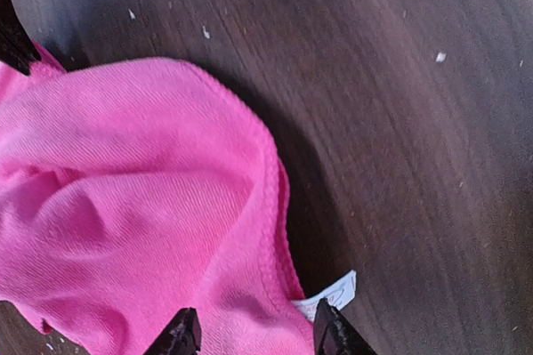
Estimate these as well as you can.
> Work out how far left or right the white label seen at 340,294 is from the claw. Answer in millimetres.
38 mm to the right
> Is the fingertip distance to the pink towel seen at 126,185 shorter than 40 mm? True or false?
false
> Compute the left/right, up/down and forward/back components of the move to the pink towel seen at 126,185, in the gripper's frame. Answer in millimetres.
55 mm to the left, 29 mm up, 44 mm forward
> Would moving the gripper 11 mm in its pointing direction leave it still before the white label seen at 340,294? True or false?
true
